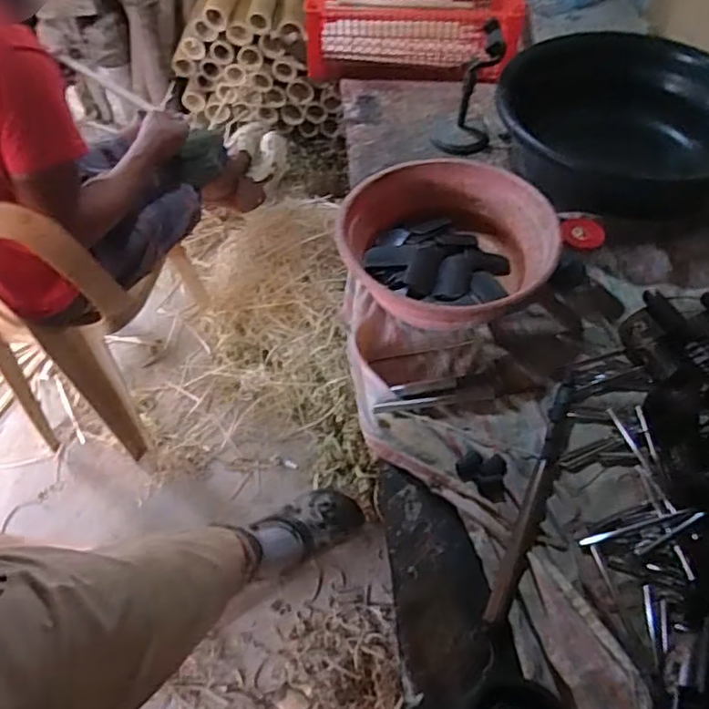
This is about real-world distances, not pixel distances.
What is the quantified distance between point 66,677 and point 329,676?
0.768m

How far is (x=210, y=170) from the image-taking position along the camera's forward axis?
133.6 cm

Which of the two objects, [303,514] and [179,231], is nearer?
[303,514]

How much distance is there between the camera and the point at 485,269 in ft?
3.261

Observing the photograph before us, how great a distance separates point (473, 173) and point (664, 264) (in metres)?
0.332

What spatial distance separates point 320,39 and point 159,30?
80.3 centimetres

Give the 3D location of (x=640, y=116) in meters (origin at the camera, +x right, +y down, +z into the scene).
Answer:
(0.503, -0.419, 1.110)

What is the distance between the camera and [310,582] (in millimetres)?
1234

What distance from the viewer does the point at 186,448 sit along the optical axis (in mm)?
1425

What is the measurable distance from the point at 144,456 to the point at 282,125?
109.6cm

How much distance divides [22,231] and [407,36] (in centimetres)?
86.8

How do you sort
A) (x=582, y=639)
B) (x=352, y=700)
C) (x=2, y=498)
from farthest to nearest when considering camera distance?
(x=2, y=498) > (x=352, y=700) > (x=582, y=639)

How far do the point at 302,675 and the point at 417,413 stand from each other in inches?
24.58

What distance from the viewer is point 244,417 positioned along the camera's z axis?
4.827 ft

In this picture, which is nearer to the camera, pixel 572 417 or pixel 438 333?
pixel 572 417

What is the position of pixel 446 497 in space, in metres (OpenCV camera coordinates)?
(0.112, 0.174, 0.770)

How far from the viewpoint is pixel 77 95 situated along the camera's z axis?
1.993m

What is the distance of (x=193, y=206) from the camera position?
1.295 metres

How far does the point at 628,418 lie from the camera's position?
0.827 m

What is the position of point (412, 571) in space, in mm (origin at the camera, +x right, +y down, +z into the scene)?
(66, 246, 714)

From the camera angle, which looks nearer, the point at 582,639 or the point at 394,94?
the point at 582,639

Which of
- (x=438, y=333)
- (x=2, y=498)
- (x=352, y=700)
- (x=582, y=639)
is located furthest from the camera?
(x=2, y=498)

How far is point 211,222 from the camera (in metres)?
1.793
